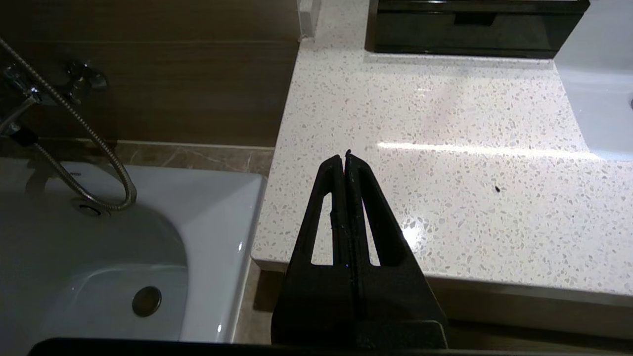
camera to the white bathtub at (123, 238) distance pls
I need it in inches. 30.5 in.
Let me know whether the metal shower hose at (110, 153) is farther from the camera than 40 in. Reply YES or NO. NO.
The spot at pixel (161, 191) — depth, in inches? 23.2 in.
Estimate the camera's range to the spot at pixel (550, 201). I need it in inches. 11.5 in.
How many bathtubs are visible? There is one bathtub.
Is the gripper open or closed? It's closed.
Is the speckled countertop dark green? No, it's whitish.
